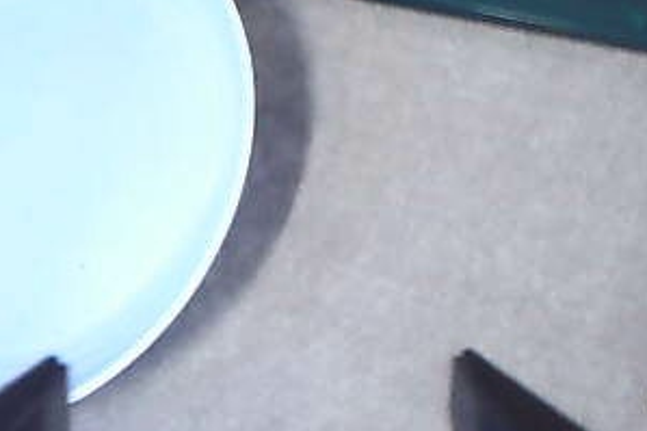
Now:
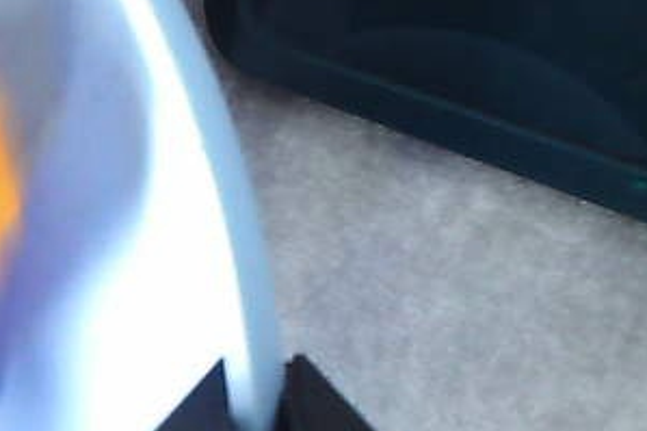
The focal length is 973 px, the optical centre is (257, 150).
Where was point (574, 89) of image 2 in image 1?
out of view
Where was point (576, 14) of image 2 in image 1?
out of view
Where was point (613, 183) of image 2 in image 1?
out of view
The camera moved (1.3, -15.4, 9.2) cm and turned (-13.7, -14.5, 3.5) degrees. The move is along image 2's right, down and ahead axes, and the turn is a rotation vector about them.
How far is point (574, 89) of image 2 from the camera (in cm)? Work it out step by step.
Same point in image 1: out of view, so can't triangulate
Estimated depth ≈ 21.8 cm
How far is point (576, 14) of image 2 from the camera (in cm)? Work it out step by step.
Same point in image 1: out of view, so can't triangulate
Estimated depth ≈ 21.9 cm
